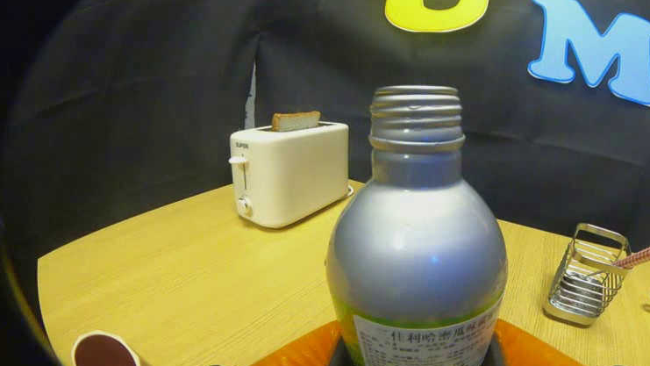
Input: How far is pixel (176, 250) from me, looking through this camera (cm)? Tell me briefly.
Output: Roughly 41.8 cm from the viewpoint.
Input: Out of pixel (230, 116) and pixel (397, 161), which is closer in? Tell me briefly.
Output: Pixel (397, 161) is the nearer one.
Input: I want to know how far pixel (606, 185) is from pixel (204, 96). Give it in cm. Tell me briefly.
Output: Approximately 115.5 cm.
Input: Report the depth value at pixel (204, 96). Give it in cm. Tell me briefly.
Output: Looks like 89.5 cm.
Input: Camera-to-pixel (606, 185) range (cm)? Tell me briefly.
Output: Close to 35.2 cm.
